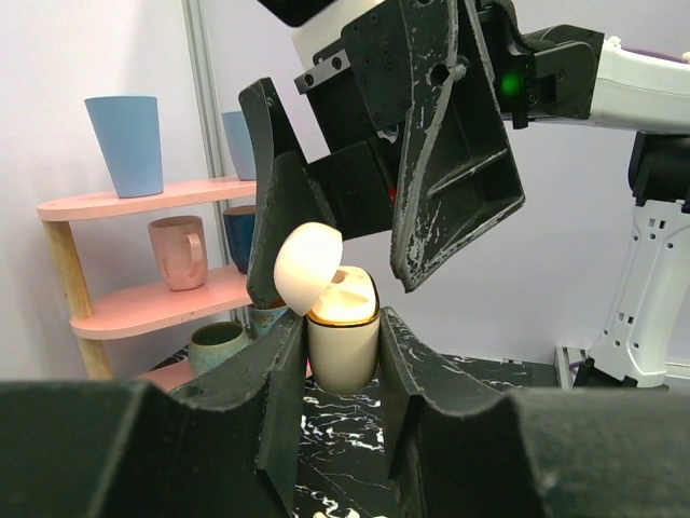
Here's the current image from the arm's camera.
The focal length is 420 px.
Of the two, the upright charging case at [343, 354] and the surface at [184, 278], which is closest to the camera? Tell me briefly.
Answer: Should be the upright charging case at [343, 354].
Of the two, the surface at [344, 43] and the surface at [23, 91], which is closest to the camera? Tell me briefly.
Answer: Should be the surface at [344, 43].
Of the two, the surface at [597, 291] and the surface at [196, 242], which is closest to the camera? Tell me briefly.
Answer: Should be the surface at [196, 242].
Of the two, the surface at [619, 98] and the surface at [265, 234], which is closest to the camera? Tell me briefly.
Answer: Should be the surface at [265, 234].
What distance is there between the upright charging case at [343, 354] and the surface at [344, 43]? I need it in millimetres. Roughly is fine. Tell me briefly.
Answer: Estimated: 152 millimeters.
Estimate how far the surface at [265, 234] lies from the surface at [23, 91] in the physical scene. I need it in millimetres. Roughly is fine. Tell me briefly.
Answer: Best guess: 619 millimeters.
